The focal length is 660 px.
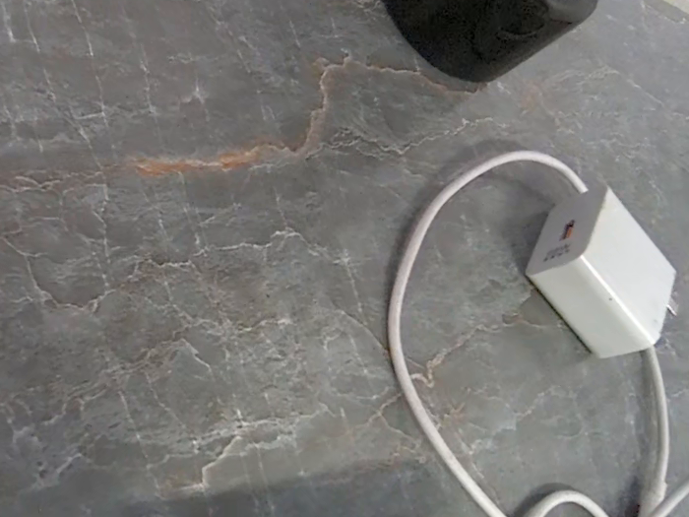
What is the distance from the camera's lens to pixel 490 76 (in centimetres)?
34.3

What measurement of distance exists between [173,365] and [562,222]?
208 millimetres

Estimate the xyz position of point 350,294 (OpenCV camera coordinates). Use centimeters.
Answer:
(0.0, 1.3, 25.7)

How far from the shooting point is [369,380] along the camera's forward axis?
25.1 cm

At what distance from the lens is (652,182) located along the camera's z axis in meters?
0.434

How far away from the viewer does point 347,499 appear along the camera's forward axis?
0.227 metres

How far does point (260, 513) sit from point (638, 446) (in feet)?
0.681

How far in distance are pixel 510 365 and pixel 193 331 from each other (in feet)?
0.492

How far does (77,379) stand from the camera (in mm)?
176

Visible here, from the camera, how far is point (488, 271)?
12.41 inches

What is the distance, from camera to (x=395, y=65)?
0.318 m

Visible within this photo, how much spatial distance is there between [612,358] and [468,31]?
15.7cm

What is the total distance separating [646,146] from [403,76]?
18.6 cm

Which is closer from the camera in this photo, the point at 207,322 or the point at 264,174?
the point at 207,322

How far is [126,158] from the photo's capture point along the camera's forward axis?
0.690 feet

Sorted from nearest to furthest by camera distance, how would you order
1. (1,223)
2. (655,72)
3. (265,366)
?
(1,223) < (265,366) < (655,72)

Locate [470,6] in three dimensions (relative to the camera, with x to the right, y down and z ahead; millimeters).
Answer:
(47, -98, 311)

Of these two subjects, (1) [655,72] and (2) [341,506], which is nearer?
(2) [341,506]

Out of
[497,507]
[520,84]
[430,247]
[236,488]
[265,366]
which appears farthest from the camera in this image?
[520,84]

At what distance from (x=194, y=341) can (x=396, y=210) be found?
0.113 metres

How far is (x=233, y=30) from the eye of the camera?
0.853 feet

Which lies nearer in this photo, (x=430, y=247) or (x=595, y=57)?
(x=430, y=247)

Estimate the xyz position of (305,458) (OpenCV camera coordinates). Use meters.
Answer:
(-0.014, 0.062, 0.221)
